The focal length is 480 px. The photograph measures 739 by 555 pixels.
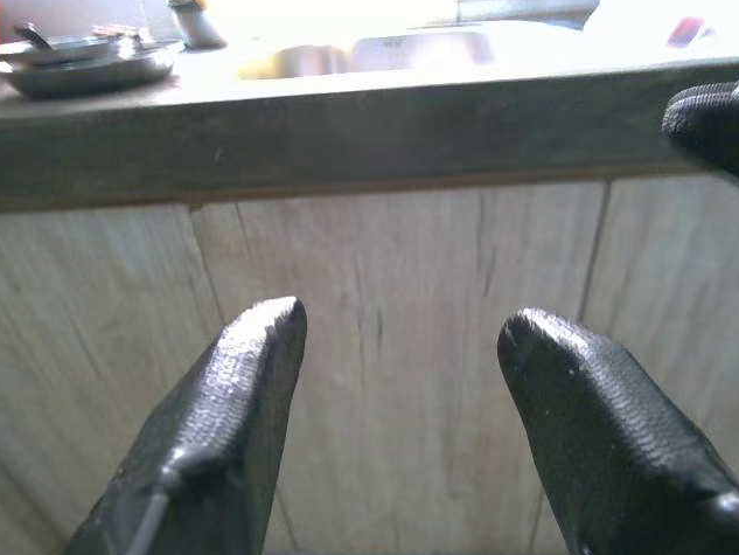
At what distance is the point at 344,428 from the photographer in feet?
1.987

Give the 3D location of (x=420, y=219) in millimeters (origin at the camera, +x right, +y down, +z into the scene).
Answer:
(46, -52, 426)

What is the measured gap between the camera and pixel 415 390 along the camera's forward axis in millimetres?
557

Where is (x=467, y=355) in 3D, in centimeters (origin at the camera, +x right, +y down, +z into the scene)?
(10.8, 8.7, 52.0)

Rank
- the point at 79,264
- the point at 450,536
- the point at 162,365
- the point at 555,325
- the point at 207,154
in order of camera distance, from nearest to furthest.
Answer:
the point at 555,325
the point at 207,154
the point at 79,264
the point at 162,365
the point at 450,536

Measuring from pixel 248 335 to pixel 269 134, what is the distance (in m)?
0.332

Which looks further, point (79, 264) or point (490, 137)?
point (79, 264)

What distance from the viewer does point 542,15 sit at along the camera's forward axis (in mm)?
777

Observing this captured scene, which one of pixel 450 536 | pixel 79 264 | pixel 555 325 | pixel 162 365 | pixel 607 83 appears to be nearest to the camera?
pixel 555 325

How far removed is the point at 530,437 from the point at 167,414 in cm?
6.6

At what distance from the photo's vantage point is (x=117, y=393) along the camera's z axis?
1.959ft

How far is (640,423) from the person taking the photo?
0.062m

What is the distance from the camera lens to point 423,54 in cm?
79.7

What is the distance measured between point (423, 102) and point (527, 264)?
187 millimetres

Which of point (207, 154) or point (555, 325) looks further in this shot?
point (207, 154)

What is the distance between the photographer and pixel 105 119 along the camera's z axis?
38.2 cm

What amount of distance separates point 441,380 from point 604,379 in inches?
19.23

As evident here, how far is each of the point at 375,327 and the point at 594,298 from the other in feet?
0.735

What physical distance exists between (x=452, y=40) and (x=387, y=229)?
1.662 ft

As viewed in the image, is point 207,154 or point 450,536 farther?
point 450,536

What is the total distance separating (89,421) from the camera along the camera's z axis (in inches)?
25.02

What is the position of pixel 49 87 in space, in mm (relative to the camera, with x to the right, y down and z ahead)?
(-292, -174, 429)

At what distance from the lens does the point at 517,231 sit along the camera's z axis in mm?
430
